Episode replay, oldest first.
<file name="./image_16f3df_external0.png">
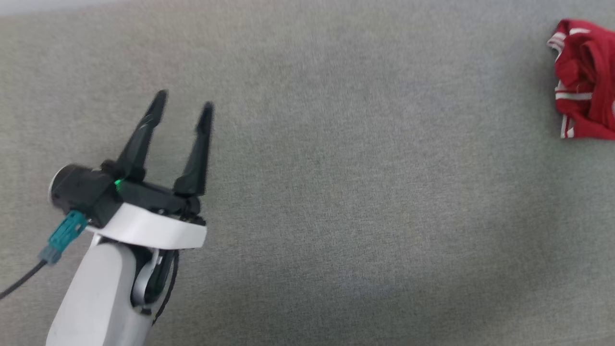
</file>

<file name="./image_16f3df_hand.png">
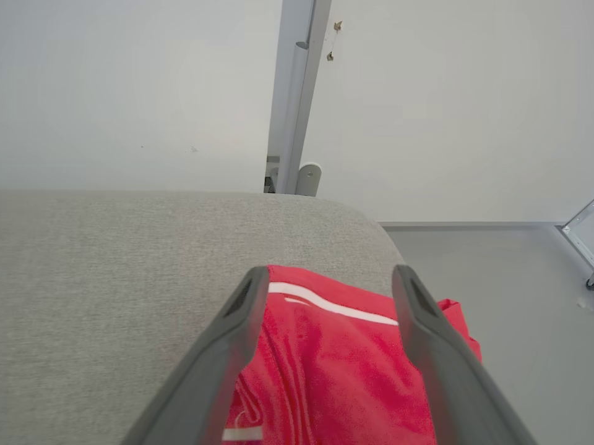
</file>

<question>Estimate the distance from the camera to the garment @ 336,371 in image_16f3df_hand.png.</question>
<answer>Its depth is about 7.4in.</answer>
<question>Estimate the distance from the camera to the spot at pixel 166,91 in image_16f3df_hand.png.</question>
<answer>Depth: 15.7in.</answer>
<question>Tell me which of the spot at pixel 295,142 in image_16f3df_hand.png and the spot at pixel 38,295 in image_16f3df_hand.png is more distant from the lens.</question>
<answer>The spot at pixel 295,142 in image_16f3df_hand.png, I'd say.</answer>
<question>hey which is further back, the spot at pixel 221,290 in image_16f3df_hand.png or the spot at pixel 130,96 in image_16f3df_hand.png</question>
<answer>The spot at pixel 130,96 in image_16f3df_hand.png is farther.</answer>
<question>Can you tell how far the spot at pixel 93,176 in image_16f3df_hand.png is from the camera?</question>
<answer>17.9in.</answer>
